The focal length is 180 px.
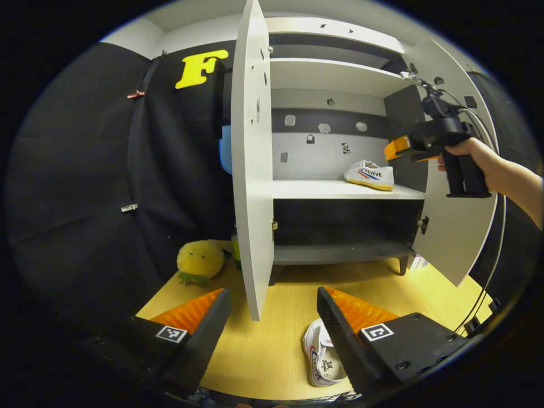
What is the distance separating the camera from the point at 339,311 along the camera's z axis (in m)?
0.096

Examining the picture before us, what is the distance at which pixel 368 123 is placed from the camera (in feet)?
1.899

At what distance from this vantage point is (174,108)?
705 mm

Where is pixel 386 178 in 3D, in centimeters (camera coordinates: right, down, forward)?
(32.0, -8.2, 43.1)

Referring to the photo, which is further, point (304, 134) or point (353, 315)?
point (304, 134)

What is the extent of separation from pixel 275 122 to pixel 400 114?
0.495 m

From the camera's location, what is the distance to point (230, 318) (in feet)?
1.222

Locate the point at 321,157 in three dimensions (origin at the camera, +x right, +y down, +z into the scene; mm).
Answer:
(189, -202, 650)

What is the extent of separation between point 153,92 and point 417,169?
1269 millimetres

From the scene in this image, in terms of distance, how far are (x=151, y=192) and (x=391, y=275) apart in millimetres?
1130

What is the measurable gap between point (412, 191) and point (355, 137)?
31.7 centimetres

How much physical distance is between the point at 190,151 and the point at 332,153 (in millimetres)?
636

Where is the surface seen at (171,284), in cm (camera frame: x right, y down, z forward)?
(-33.5, 30.7, 48.3)

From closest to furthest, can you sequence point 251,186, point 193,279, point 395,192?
point 251,186
point 395,192
point 193,279

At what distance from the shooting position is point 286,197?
1.432 feet

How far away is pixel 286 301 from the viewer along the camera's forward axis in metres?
0.440

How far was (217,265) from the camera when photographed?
56.3 centimetres

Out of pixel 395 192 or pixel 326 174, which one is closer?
pixel 395 192

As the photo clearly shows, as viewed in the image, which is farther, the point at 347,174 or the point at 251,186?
the point at 347,174

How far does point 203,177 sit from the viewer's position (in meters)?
0.798

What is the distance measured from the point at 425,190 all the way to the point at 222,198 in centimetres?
81.3

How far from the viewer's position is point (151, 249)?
0.804 m

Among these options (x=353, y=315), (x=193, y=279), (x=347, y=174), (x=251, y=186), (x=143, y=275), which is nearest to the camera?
(x=353, y=315)
